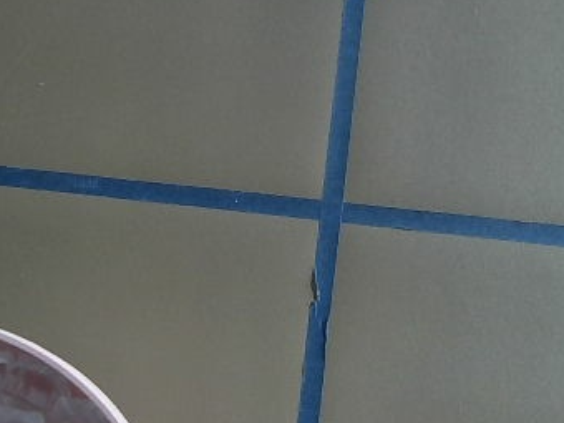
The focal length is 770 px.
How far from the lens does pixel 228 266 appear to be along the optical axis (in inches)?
14.84

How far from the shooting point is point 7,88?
38.3 cm

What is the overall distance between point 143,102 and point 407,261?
15.3 centimetres

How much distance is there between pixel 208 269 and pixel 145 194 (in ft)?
0.161

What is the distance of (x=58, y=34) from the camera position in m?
0.386

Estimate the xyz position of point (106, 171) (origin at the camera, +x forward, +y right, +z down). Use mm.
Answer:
(380, -88, -20)

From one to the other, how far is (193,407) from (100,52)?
0.184 m

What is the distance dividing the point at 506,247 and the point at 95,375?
209 millimetres

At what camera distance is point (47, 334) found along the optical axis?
14.65 inches

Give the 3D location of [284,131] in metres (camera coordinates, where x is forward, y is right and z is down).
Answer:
(0.383, 0.001, -0.040)

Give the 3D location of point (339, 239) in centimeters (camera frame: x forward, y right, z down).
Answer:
(37.9, 2.8, 1.4)

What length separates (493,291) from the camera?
0.379 m

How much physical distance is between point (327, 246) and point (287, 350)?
5.4 centimetres

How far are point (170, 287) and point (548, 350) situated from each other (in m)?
0.183

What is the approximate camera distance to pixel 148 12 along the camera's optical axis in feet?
1.272

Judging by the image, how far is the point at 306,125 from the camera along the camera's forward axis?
38.4 centimetres

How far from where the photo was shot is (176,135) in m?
0.382

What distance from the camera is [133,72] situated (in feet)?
1.263
